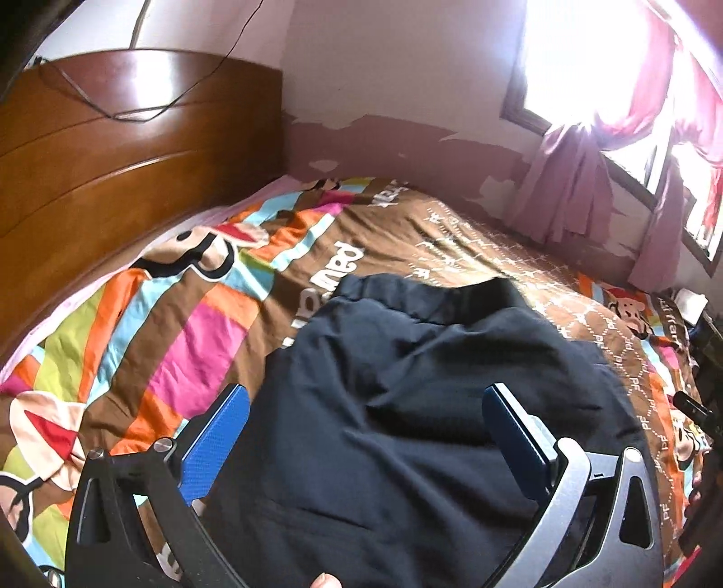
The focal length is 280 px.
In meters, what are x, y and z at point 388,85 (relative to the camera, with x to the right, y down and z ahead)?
(0.095, -0.815, 0.797)

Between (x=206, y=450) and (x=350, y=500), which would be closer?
(x=206, y=450)

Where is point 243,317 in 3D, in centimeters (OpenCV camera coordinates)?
(-16.7, 1.8, 36.5)

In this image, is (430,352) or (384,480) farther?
(430,352)

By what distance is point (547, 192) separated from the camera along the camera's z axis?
0.792 meters

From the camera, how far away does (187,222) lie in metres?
0.617

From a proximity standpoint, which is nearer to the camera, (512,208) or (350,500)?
(350,500)

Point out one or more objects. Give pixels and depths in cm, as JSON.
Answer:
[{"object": "dark navy garment", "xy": [406, 385], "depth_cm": 17.0}]

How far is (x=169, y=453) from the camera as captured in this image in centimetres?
6.0

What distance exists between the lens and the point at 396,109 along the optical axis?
84.8cm

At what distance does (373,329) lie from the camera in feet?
0.647

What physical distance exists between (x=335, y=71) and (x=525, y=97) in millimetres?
733

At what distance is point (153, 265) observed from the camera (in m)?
0.383

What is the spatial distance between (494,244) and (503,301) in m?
0.696

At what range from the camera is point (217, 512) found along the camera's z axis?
0.098m

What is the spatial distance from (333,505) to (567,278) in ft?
3.234

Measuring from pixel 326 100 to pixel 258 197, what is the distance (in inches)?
19.02

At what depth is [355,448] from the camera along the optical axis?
0.445 ft
